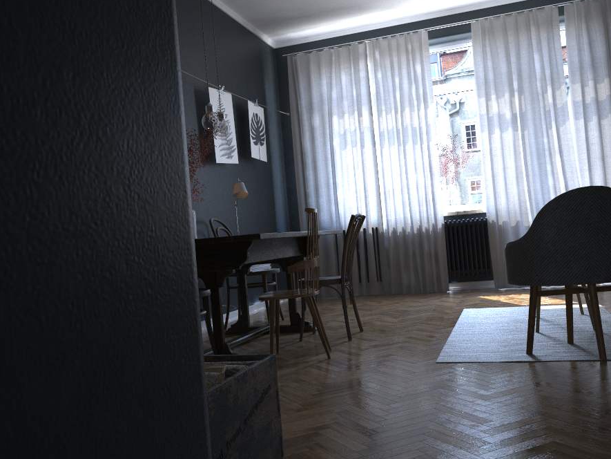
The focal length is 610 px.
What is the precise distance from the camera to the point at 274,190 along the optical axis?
6836 mm

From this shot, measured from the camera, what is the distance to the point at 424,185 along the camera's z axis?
6492 millimetres

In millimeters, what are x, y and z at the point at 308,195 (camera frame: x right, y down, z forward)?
(39, -381, 6958)

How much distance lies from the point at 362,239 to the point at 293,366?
356 centimetres

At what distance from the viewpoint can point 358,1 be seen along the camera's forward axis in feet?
20.0

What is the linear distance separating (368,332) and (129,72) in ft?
10.8

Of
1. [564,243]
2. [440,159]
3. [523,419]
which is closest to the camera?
[523,419]

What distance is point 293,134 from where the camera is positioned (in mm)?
6946

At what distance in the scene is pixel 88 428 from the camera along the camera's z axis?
962 mm

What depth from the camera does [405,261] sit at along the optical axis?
6.58 m

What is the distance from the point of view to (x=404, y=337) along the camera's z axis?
390 centimetres

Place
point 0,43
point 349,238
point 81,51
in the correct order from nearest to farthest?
point 0,43 < point 81,51 < point 349,238

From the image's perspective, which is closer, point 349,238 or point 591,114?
point 349,238

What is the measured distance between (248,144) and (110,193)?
5.26 m

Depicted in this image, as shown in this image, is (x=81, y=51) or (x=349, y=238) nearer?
(x=81, y=51)

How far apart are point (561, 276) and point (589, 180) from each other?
3.50 metres

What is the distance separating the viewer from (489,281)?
646cm

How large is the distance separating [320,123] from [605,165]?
2939mm

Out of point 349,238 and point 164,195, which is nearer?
point 164,195

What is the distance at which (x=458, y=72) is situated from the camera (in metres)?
6.76

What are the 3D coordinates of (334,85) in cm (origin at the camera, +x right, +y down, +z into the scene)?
(32, -161, 684)

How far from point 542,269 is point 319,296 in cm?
414

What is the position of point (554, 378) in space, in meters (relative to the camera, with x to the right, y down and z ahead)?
(1.06, 0.63, 2.60)
